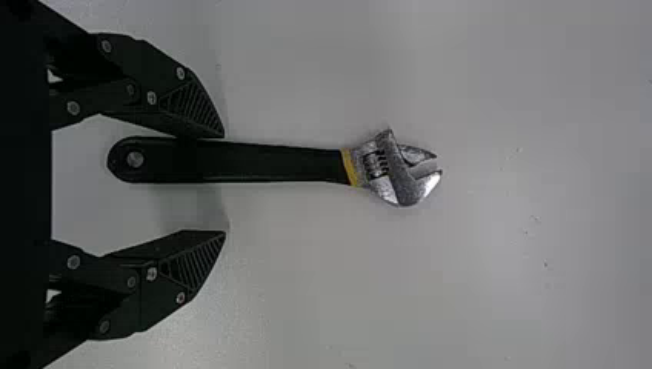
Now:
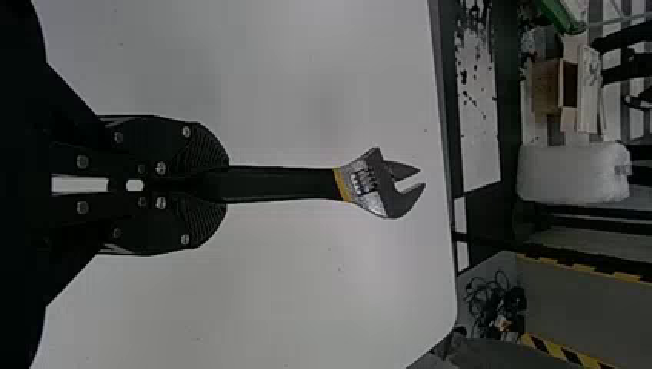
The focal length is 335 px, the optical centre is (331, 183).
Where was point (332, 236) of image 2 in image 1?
[530, 215]
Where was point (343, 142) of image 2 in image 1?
[529, 70]
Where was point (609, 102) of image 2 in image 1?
out of view
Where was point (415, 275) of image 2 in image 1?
out of view
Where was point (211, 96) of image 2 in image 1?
[332, 25]
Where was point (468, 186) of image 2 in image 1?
out of view
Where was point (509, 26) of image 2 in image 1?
out of view
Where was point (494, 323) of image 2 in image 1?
out of view
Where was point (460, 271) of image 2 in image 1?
out of view
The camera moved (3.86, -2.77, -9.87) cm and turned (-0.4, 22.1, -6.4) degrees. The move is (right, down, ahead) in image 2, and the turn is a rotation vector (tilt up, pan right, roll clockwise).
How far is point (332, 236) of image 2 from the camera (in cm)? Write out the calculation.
Match in image 1: (530, 215)
Lens distortion: small
With the camera's turn undone = (530, 215) rotated by (0.4, -22.1, 6.4) degrees = (378, 221)
Parallax in x = 378 − 332 = 46 px
Pixels from centre = 378 − 331 = 47 px
Depth = (focal length × move right − pixels from centre × move ahead) ÷ parallax = (335 × 3.86 − 47 × (-9.87)) ÷ 46 = (1293.1 − (-463.89)) ÷ 46 = 1756.99 ÷ 46 = 38.2 cm
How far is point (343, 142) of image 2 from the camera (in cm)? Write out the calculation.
Match in image 1: (529, 70)
Lens distortion: small
With the camera's turn undone = (529, 70) rotated by (0.4, -22.1, 6.4) degrees = (391, 96)
Parallax in x = 391 − 343 = 48 px
Pixels from centre = 391 − 331 = 60 px
Depth = (focal length × move right − pixels from centre × move ahead) ÷ parallax = (335 × 3.86 − 60 × (-9.87)) ÷ 48 = (1293.1 − (-592.2)) ÷ 48 = 1885.3 ÷ 48 = 39.3 cm
